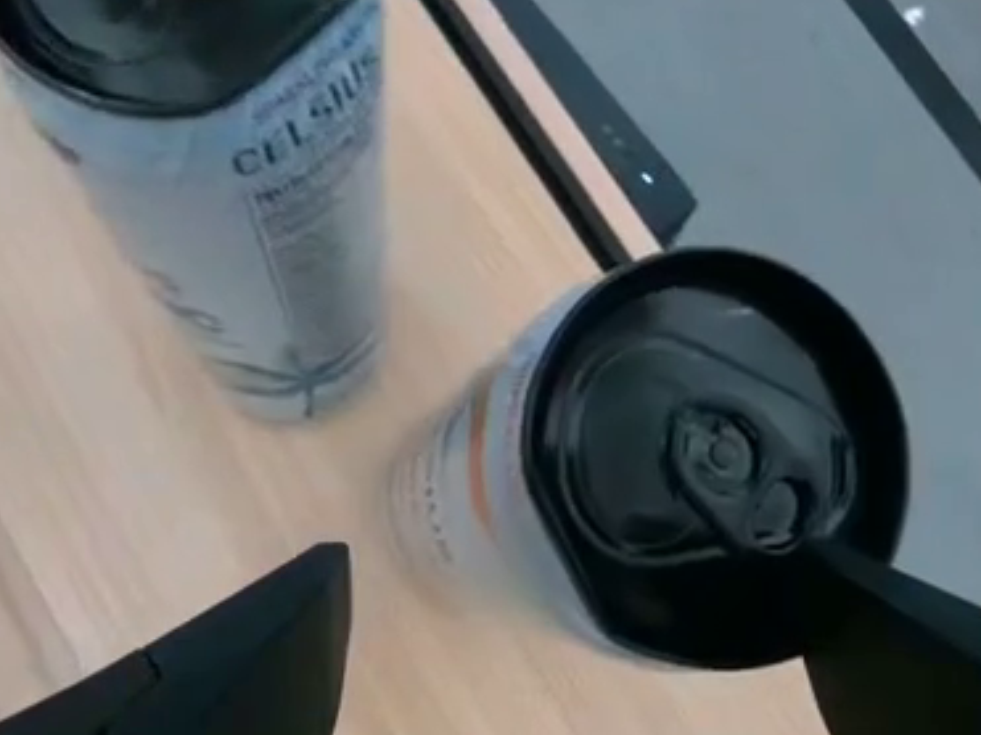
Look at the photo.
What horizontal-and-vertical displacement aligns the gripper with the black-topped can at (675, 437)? Roughly 0.011 m right and 0.017 m up.
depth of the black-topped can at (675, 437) The depth is 0.108 m.
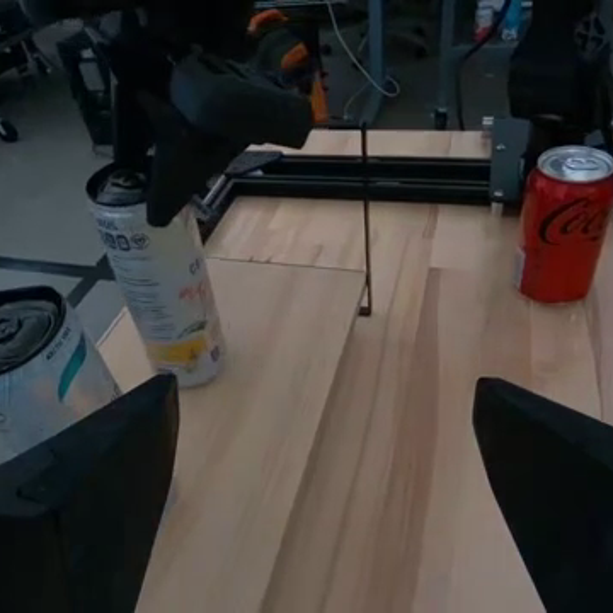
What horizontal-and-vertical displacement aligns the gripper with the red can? Roughly 0.195 m right and 0.005 m up.
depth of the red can The depth is 0.402 m.
